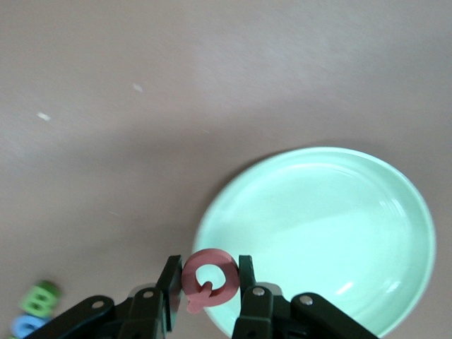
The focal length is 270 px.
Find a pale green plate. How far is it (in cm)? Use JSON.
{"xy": [332, 224], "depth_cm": 24.0}
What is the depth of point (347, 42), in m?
0.21
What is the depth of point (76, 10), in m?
0.20
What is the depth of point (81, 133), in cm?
22.3
